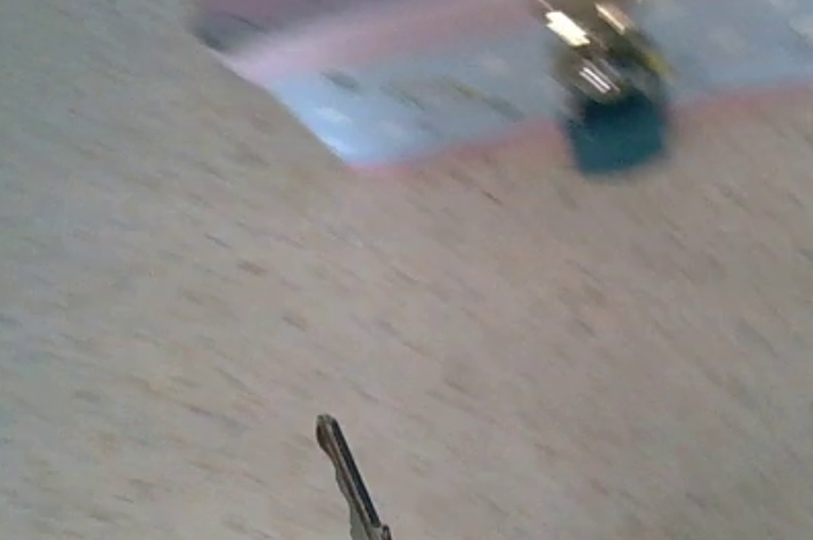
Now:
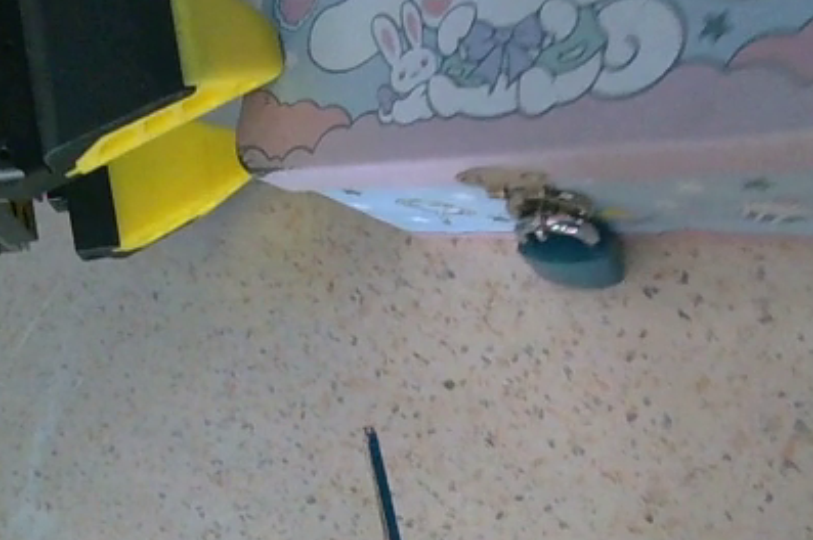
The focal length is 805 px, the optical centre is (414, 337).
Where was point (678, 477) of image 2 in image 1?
[483, 344]
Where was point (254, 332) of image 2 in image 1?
[22, 221]
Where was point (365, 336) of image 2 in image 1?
[158, 222]
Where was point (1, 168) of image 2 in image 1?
moved
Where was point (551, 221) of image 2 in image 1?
moved
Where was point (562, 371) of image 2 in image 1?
[371, 251]
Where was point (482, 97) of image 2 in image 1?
moved
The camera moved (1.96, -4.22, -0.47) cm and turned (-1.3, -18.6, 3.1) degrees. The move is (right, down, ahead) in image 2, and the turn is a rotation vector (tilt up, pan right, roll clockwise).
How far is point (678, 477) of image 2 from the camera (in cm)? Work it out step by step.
Match in image 1: (483, 344)
Lens distortion: small
Without the rotation = (483, 344) rotated by (1.3, 18.6, -3.1) degrees = (764, 314)
Disparity in y = 314 - 477 = -163 px
Pixels from centre = 314 - 337 = -23 px
Depth = (focal length · move down - pixels from centre · move ahead) / disparity = (805 · (-4.22) - (-23) · (-0.47)) / (-163) = (-3397.1 - 10.81) / (-163) = -3407.91 / (-163) = 20.9 cm
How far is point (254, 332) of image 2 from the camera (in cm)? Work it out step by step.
Match in image 1: (22, 221)
Lens distortion: small
Without the rotation = (22, 221) rotated by (1.3, 18.6, -3.1) degrees = (304, 227)
Disparity in y = 227 - 332 = -105 px
Pixels from centre = 227 - 337 = -110 px
Depth = (focal length · move down - pixels from centre · move ahead) / disparity = (805 · (-4.22) - (-110) · (-0.47)) / (-105) = (-3397.1 - 51.7) / (-105) = -3448.8 / (-105) = 32.8 cm
